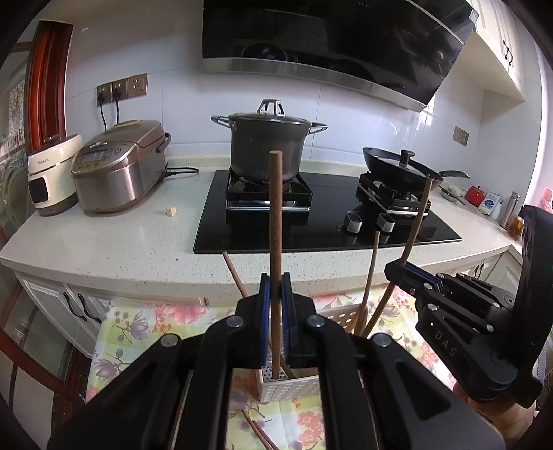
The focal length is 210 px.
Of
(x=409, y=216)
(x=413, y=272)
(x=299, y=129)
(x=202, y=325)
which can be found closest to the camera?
(x=413, y=272)

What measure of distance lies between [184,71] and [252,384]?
93.1 cm

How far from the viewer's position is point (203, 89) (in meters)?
0.638

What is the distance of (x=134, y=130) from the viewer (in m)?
0.451

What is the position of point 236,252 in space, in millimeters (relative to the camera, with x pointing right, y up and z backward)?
(-72, -47, -394)

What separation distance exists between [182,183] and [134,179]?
0.661 feet

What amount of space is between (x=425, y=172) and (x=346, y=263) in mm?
578

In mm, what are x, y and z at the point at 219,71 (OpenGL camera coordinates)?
(-188, 522, -556)

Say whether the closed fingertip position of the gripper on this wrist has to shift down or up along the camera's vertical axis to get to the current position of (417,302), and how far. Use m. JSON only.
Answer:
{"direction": "down", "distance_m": 0.021}

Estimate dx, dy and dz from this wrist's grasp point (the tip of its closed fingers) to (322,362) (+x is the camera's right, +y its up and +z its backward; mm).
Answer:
(17, -12, 69)

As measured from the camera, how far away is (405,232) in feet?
1.694

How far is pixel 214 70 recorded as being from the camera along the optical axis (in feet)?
1.793

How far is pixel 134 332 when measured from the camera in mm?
305

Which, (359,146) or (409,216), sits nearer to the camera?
(409,216)

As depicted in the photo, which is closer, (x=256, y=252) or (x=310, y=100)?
(x=256, y=252)

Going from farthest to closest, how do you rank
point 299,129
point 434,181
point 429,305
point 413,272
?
1. point 434,181
2. point 299,129
3. point 413,272
4. point 429,305

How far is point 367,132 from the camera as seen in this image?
81.9 cm

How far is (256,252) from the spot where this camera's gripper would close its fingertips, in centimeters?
27.2

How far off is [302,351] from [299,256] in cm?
33.5

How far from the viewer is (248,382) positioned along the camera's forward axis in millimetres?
273

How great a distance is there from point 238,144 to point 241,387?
0.497 meters

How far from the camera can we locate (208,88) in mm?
640

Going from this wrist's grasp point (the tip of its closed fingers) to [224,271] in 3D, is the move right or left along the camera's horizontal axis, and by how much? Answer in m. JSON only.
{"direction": "left", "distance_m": 0.086}

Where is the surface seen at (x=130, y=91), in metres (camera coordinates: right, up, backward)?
(-0.568, 0.534, -0.560)

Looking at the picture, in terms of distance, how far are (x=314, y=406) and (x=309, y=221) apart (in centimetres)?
39.9

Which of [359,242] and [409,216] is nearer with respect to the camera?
[359,242]

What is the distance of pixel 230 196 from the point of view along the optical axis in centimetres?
49.3
